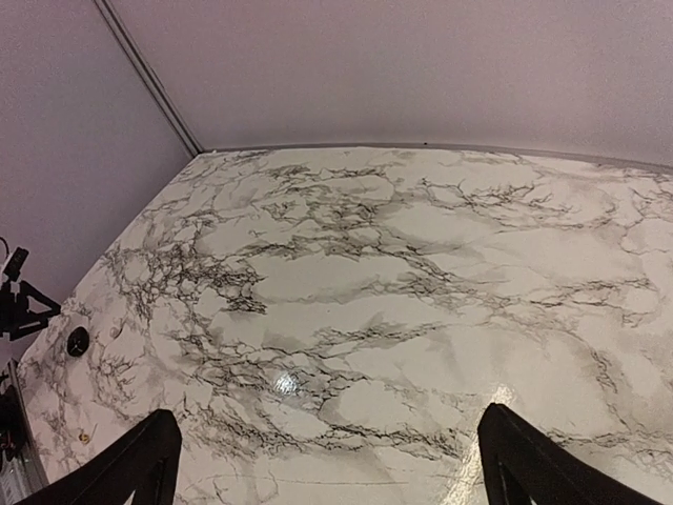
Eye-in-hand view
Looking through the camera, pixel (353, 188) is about 20.0 inches away.
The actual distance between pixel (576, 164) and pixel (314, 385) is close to 15.8 inches.
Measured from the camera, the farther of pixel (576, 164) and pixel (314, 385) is pixel (576, 164).
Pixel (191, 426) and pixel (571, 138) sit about 22.7 inches from each other.
